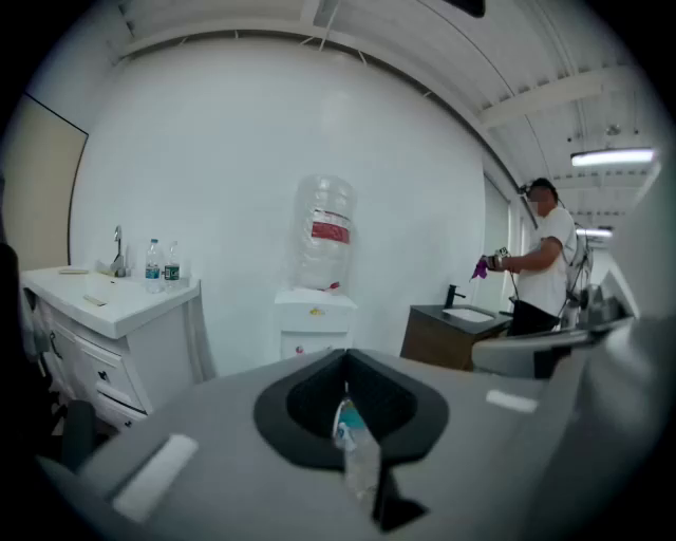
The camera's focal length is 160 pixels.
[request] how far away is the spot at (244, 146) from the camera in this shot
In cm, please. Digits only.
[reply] 58.7
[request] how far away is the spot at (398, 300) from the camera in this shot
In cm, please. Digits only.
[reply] 100.8
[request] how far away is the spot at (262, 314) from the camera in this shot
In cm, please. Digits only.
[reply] 72.8
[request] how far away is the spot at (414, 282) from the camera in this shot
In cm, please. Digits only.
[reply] 103.6
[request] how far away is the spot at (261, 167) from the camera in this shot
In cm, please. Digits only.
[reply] 63.4
